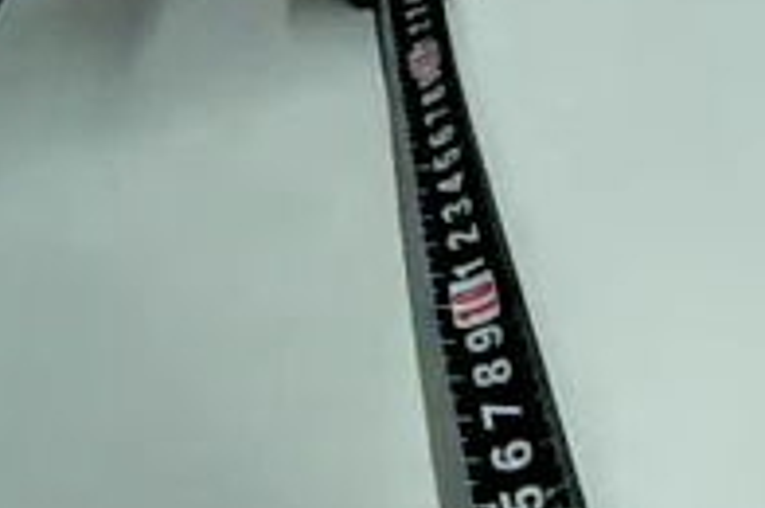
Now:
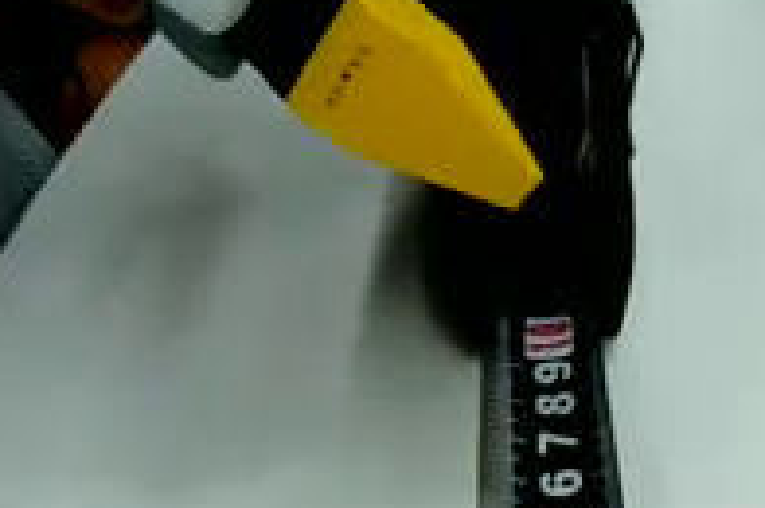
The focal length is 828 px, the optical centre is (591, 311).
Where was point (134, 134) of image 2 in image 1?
out of view
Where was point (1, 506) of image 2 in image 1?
[35, 156]
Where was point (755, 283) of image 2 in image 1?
out of view
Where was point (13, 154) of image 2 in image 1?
out of view
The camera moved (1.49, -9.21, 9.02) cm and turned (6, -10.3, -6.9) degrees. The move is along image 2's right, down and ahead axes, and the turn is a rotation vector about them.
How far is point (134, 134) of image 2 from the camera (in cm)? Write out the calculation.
Match in image 1: out of view, so can't triangulate
Depth ≈ 27.6 cm
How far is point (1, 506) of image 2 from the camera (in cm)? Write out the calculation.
Match in image 1: (35, 156)
Lens distortion: too large to triangulate
Depth ≈ 16.3 cm
